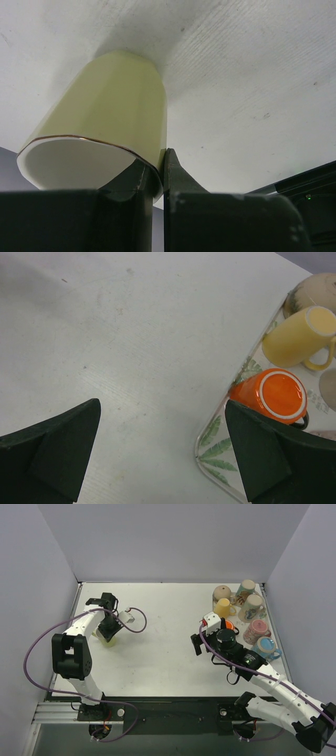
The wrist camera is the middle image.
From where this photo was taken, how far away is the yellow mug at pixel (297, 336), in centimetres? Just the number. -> 32.9
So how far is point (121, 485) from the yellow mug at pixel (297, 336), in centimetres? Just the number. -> 36.3
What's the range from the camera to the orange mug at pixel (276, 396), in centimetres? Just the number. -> 29.0
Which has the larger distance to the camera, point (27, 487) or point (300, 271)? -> point (300, 271)
